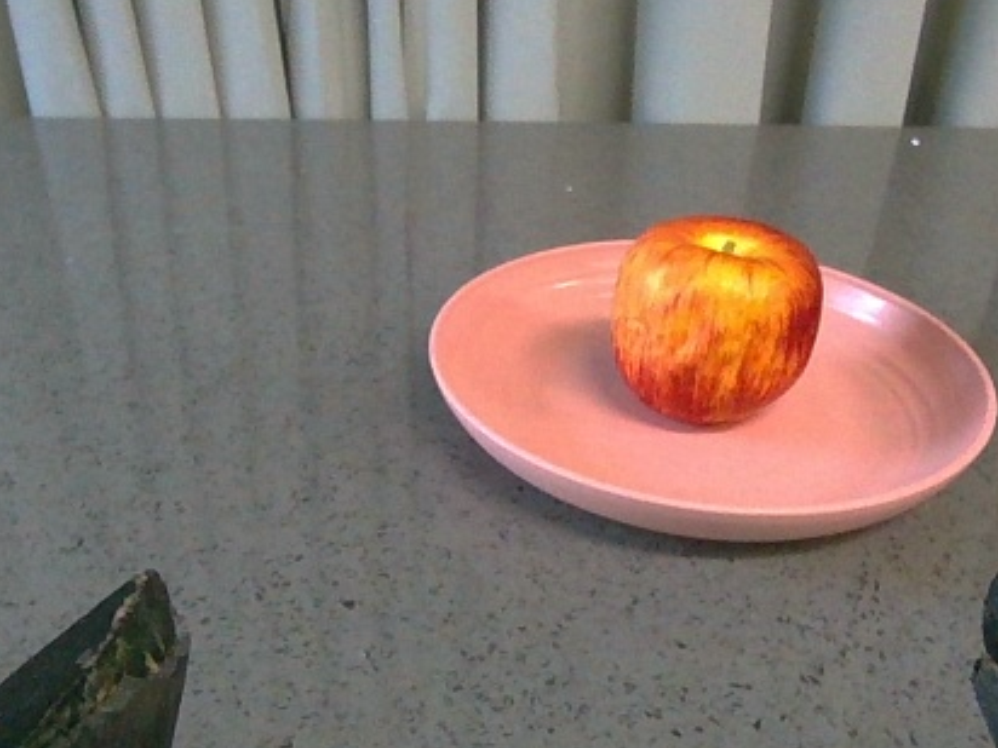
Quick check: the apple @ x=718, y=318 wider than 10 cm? no
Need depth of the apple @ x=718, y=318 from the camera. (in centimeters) Approximately 30.1 cm.
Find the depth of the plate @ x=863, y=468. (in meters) I'd estimate 0.316 m.
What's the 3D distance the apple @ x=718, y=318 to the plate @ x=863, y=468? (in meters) Approximately 0.072 m.
